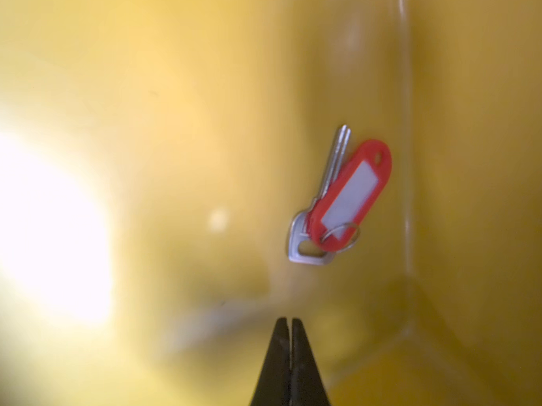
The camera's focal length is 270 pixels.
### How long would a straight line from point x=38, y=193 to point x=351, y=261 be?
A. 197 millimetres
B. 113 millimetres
B.

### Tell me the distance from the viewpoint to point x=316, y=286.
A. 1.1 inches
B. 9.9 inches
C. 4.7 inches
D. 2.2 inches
C.

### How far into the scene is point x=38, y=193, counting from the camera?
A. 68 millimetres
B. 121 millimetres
A.

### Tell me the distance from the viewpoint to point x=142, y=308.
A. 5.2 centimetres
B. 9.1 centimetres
B.

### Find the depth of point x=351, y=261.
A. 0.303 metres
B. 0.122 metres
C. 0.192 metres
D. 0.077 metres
B.

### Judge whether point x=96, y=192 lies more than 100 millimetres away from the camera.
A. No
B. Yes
A.

